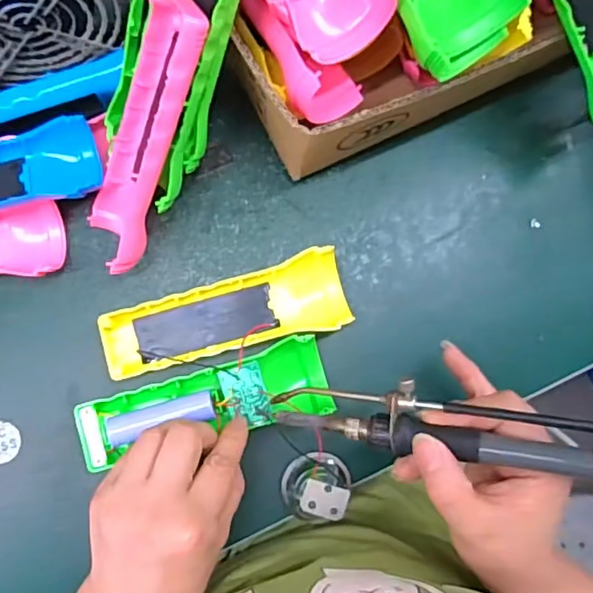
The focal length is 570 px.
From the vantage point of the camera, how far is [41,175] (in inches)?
13.71

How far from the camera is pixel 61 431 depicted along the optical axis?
0.351 metres

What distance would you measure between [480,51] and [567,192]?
0.451 ft

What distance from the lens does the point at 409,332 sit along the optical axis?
0.395m

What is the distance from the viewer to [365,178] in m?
0.396

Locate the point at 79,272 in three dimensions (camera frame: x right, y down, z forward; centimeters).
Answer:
(-14.6, -1.6, 37.0)

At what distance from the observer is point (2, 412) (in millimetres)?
355

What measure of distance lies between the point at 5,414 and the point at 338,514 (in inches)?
8.66

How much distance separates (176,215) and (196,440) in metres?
0.162

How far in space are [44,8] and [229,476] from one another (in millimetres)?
270

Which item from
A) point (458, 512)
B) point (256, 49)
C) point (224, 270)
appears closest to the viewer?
point (458, 512)

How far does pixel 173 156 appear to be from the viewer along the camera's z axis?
31.8cm

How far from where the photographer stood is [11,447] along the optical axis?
1.152 feet

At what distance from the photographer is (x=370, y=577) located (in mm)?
279

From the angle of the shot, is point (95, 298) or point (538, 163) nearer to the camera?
point (95, 298)

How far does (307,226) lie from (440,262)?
93 millimetres

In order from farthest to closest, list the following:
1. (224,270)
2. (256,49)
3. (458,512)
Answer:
1. (224,270)
2. (256,49)
3. (458,512)

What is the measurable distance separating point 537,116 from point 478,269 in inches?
4.76

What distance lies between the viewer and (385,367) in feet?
1.291

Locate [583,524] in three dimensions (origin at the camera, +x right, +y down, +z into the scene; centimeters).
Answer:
(51.0, 40.9, 107.0)

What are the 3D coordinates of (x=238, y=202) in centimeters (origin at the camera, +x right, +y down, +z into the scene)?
(-4.1, -6.4, 38.5)

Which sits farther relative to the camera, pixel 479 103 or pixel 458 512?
pixel 479 103

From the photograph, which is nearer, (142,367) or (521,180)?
(142,367)
